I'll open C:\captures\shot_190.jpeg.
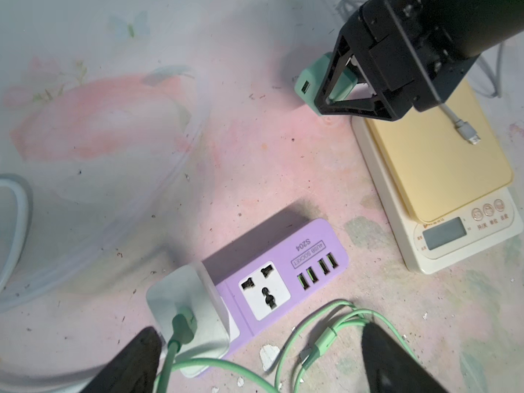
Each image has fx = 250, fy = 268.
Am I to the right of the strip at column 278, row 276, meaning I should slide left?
No.
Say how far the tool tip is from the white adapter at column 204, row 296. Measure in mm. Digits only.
61
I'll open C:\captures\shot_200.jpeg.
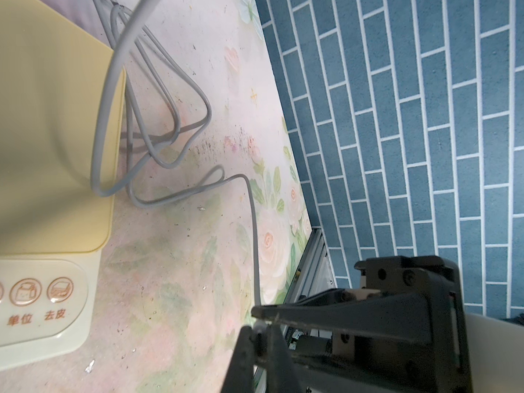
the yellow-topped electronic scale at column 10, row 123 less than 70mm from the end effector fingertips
No.
